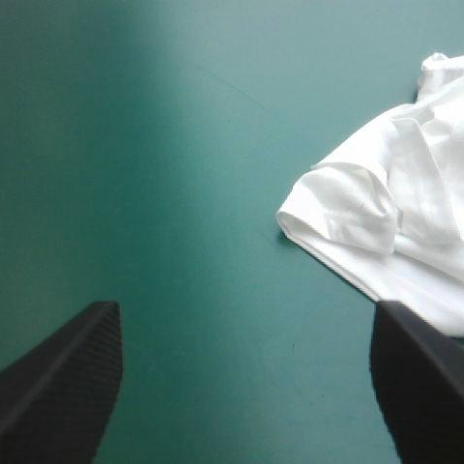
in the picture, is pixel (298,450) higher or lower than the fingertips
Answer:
Lower.
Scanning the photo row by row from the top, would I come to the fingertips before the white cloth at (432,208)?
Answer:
No.
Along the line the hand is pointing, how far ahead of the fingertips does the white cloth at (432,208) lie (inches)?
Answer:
8.8 inches.
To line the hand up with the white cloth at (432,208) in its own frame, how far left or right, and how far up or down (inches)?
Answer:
Right 5.4 inches / down 2.0 inches.
